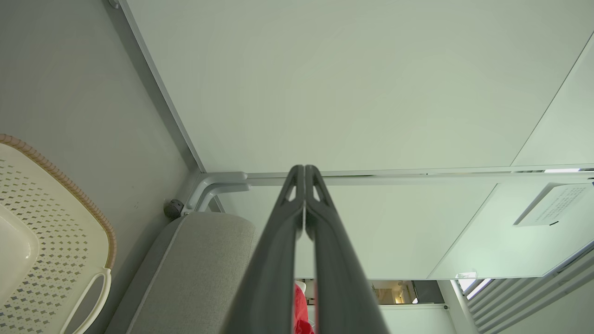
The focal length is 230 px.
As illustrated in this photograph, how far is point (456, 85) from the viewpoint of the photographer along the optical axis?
609mm

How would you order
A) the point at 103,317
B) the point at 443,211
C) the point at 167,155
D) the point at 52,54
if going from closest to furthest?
the point at 52,54
the point at 103,317
the point at 167,155
the point at 443,211

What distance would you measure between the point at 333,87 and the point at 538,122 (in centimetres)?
65.3

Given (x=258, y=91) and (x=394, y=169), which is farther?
(x=394, y=169)

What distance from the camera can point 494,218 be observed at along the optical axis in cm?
98.5

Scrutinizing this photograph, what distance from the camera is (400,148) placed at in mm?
769

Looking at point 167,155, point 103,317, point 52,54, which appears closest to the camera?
point 52,54

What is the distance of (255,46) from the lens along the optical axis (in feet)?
1.868

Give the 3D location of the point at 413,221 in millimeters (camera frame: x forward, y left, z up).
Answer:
(1033, -530, -281)

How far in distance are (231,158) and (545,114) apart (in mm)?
1015

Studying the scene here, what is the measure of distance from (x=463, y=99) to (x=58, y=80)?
978 mm

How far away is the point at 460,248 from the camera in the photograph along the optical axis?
1169 millimetres

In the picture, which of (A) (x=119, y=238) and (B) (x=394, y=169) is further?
(B) (x=394, y=169)

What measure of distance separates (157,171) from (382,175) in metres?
0.779

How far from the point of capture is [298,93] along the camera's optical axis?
652 millimetres

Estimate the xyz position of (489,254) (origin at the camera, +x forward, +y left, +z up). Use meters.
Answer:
(1.196, -1.048, -0.512)

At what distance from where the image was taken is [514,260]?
4.047 ft

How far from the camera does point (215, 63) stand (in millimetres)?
602

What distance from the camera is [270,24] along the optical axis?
0.537 metres

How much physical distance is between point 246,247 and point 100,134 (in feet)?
1.499

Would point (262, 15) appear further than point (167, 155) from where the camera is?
No

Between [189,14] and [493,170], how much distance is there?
1.083 metres

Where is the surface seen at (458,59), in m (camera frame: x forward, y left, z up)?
(0.563, -0.410, 0.257)
